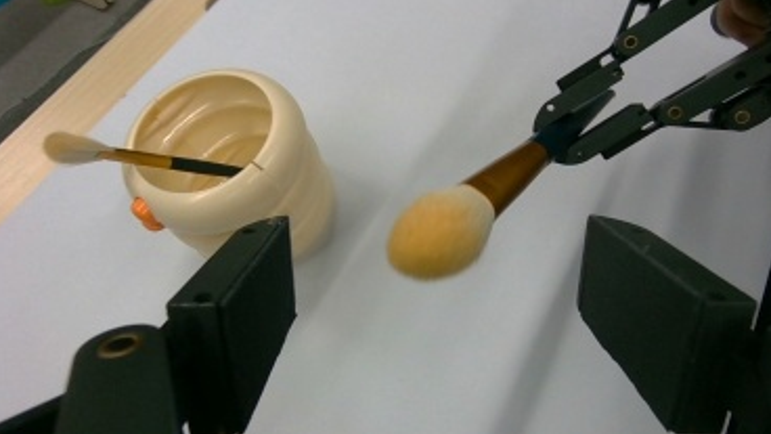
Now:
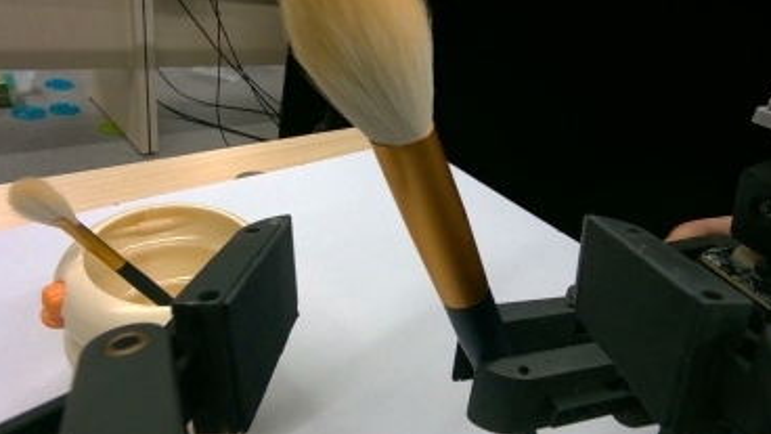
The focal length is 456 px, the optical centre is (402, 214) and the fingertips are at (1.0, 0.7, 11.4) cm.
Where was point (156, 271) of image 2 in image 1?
[197, 146]
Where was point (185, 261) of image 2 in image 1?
[215, 125]
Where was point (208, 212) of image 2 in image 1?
[204, 78]
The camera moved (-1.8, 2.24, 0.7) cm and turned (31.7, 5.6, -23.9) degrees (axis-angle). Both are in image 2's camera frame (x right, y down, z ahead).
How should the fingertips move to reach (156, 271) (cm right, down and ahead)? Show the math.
In image 1: (197, 146)
Lens distortion: small
Without the rotation = (197, 146) rotated by (-31.7, -5.6, 23.9) degrees = (131, 307)
Parallax in y = 307 - 271 = 36 px
Pixels from centre = 307 - 214 = 93 px
Depth = (focal length × move down - pixels from centre × move ahead) / parallax = (456 × 2.24 - 93 × 0.7) / 36 = (1021.44 - 65.1) / 36 = 956.34 / 36 = 26.6 cm
Right of the camera = (x - centre x) × depth / focal length = (156 - 402) × 26.6 / 456 = -14.4 cm
Down from the camera = (y - centre y) × depth / focal length = (271 - 214) × 26.6 / 456 = 3.3 cm
Offset = (right, down, depth) - fingertips = (-14.4, 3.3, 26.6) - (1.0, 0.7, 11.4) = (-15.4, 2.6, 15.2) cm
Between the fingers? no
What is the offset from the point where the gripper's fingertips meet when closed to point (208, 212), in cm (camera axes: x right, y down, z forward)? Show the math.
In image 1: (204, 78)
Lens distortion: small
Without the rotation = (204, 78) rotated by (-31.7, -5.6, 23.9) degrees = (182, 251)
Parallax in y = 251 - 212 = 39 px
Pixels from centre = 251 - 214 = 37 px
Depth = (focal length × move down - pixels from centre × move ahead) / parallax = (456 × 2.24 - 37 × 0.7) / 39 = (1021.44 - 25.9) / 39 = 995.54 / 39 = 25.5 cm
Right of the camera = (x - centre x) × depth / focal length = (208 - 402) × 25.5 / 456 = -10.8 cm
Down from the camera = (y - centre y) × depth / focal length = (212 - 214) × 25.5 / 456 = -0.1 cm
Offset = (right, down, depth) - fingertips = (-10.8, -0.1, 25.5) - (1.0, 0.7, 11.4) = (-11.8, -0.8, 14.1) cm
Between the fingers? no
